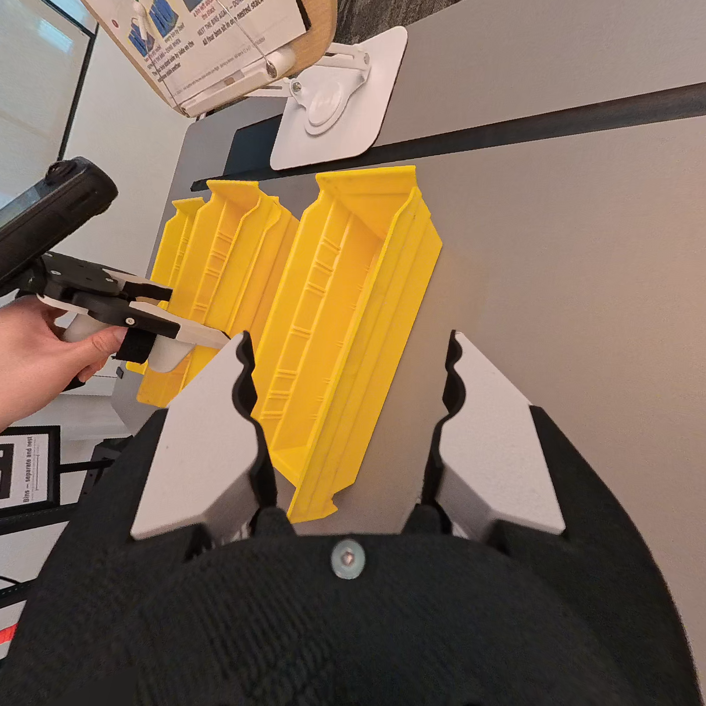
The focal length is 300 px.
1. So how far away from us is the spot at pixel (565, 40) in this picture?
25.9 cm
2. Estimate depth: the spot at pixel (102, 505).
6.2 cm
3. Is the gap between the camera and the spot at pixel (496, 516) smaller than 3 cm? Write 1 for yes and 0 for no.
0
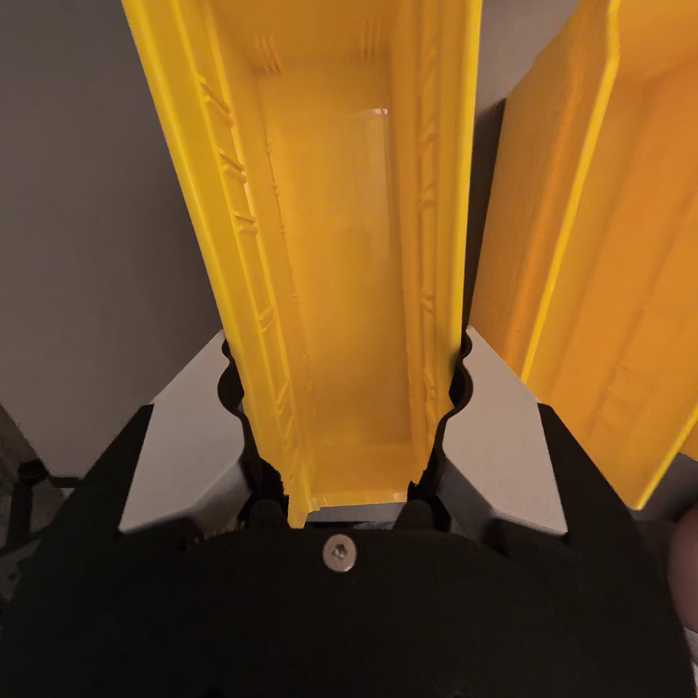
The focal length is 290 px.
4. So how far away from us is the spot at pixel (429, 231) in this picture?
13.3 cm
5. Estimate depth: the spot at pixel (323, 554).
5.1 cm
6. Is the gap between the camera and the spot at pixel (71, 9) smaller than 39 cm? Write 1 for yes and 0 for no.
1
